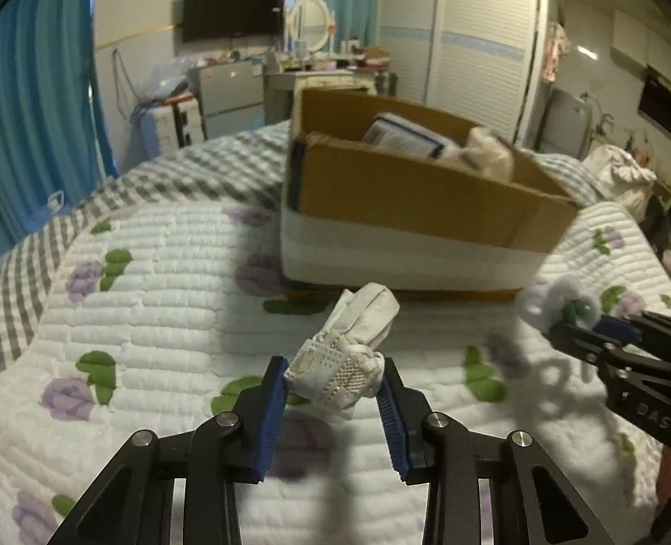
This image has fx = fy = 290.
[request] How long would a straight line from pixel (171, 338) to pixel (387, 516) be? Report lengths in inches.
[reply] 6 in
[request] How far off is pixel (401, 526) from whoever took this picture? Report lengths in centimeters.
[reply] 10 cm
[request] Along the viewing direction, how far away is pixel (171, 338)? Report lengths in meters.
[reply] 0.15 m
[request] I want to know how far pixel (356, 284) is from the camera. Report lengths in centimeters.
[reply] 18 cm
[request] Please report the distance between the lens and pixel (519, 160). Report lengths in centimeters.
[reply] 23 cm
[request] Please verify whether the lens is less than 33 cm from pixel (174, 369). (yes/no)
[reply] yes
